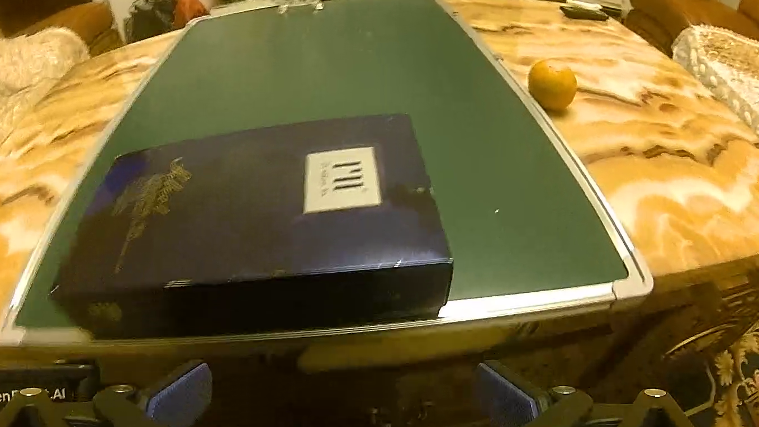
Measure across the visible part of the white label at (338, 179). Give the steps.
Actual size ≈ 5.1 cm
Endpoints: (304, 183), (378, 175)
Apparent size = √((378 - 304)² + (183 - 175)²) = 74 px
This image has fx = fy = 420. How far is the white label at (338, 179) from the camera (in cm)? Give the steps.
Distance = focal length · actual size / apparent size = 420 · 5.1 / 74 = 28.9 cm
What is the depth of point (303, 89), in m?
0.510
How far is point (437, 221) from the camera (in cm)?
25.1
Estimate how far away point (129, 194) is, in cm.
30.1
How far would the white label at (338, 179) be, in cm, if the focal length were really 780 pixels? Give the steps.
Distance = focal length · actual size / apparent size = 780 · 5.1 / 74 = 53.8 cm
